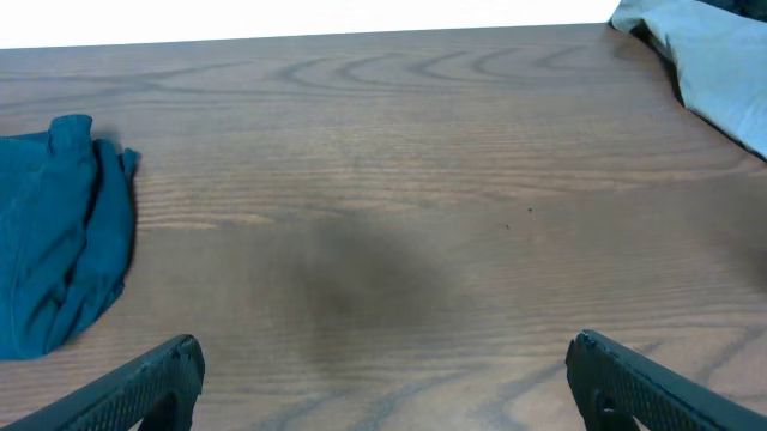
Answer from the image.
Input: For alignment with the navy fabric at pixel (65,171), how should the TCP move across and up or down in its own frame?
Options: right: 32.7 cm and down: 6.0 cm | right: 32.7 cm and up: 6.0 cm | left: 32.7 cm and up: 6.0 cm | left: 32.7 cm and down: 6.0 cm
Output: left: 32.7 cm and down: 6.0 cm
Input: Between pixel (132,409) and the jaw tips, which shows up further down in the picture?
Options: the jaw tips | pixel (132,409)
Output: pixel (132,409)
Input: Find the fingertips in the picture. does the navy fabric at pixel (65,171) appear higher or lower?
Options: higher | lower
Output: higher
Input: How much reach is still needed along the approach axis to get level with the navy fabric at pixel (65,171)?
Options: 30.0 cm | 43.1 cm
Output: 30.0 cm
